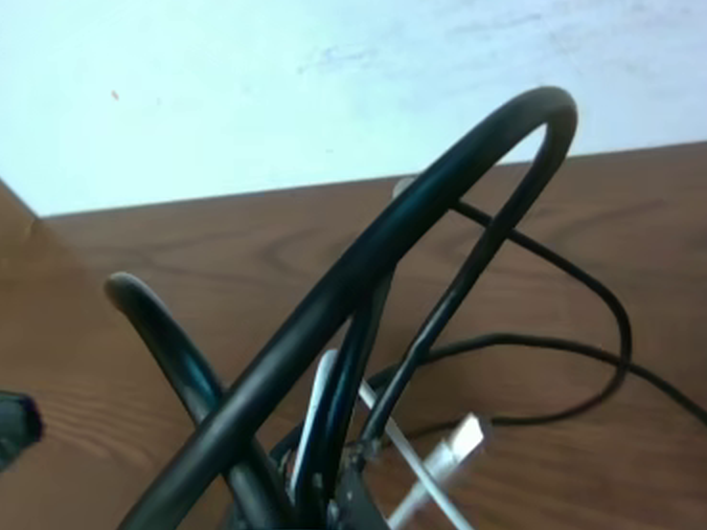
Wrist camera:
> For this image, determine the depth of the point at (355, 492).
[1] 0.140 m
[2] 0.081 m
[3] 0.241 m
[2]
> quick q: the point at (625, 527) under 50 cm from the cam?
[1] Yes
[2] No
[1]
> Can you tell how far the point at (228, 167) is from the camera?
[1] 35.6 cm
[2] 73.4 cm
[2]
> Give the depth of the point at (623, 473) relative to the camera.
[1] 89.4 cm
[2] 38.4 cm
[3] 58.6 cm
[2]
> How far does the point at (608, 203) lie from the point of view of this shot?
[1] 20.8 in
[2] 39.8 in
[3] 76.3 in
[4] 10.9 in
[1]
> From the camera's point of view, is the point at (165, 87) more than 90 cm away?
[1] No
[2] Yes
[1]
